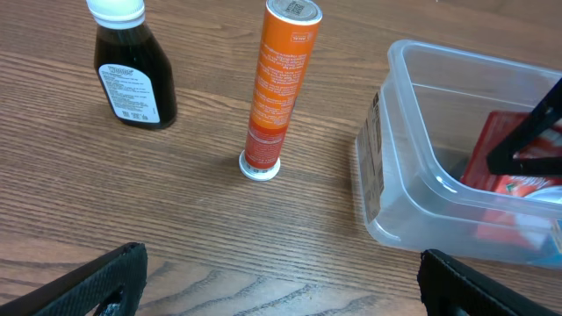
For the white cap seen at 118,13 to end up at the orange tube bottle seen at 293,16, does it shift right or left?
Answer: Right
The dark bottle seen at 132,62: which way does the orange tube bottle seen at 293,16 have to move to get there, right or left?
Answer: Left
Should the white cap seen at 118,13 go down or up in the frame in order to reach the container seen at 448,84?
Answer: Down
